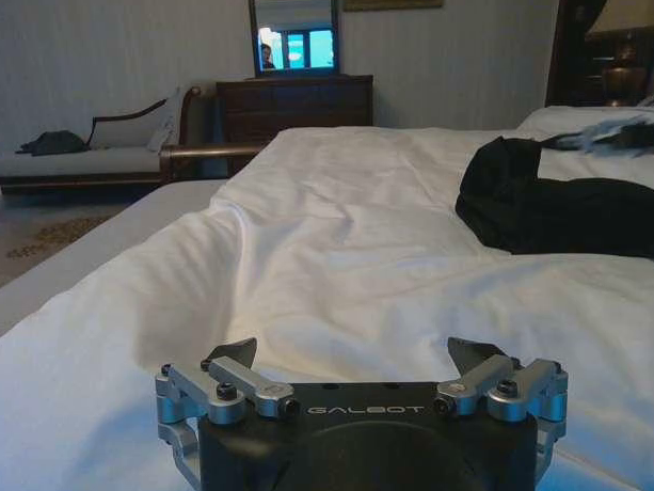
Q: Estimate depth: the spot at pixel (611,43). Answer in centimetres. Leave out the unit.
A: 243.1
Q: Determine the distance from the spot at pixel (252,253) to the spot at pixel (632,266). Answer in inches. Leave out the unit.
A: 15.7
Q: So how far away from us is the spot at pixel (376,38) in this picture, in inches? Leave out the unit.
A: 134.6
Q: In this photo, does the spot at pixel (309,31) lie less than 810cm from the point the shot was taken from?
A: Yep.
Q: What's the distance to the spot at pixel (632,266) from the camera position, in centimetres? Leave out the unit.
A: 41.0
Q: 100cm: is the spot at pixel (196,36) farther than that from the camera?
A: Yep.
